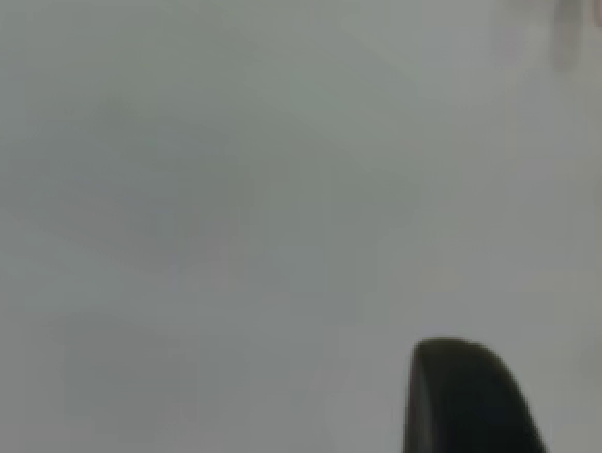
Find the distance between the spot at (458,431) and the camera. (in mm) about 107 mm
The spot at (493,286) to the spot at (429,315), how far, in mm? about 29 mm
Find the distance between the spot at (493,286) and the camera. (in mm) about 513 mm
